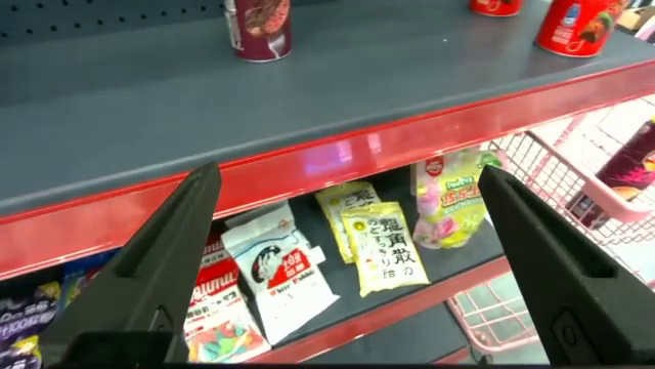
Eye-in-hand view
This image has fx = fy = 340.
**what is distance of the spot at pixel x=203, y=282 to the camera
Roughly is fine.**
Approx. 58 cm.

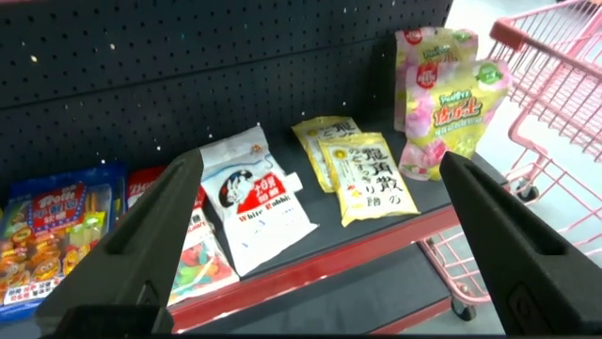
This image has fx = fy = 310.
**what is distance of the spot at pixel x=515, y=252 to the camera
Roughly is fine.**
Approx. 8 cm.

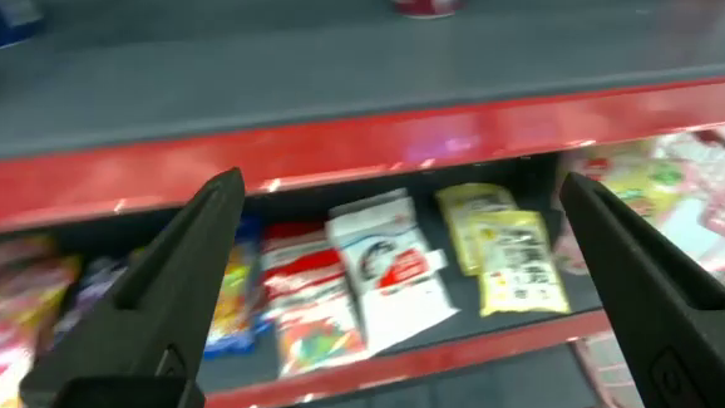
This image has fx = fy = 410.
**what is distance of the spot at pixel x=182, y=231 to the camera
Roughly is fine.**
Approx. 10 cm.

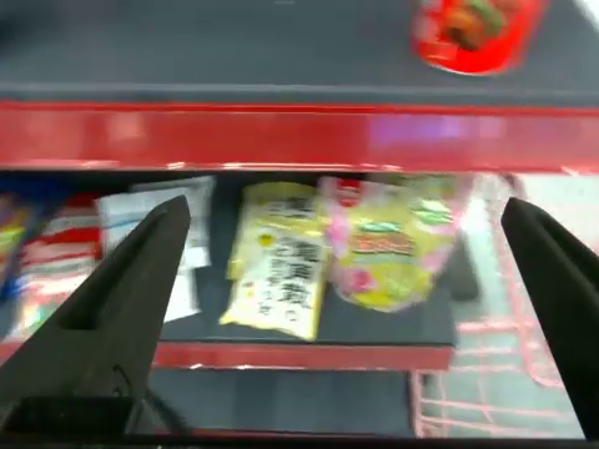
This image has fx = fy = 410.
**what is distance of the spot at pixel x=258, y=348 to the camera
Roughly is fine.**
Approx. 58 cm.

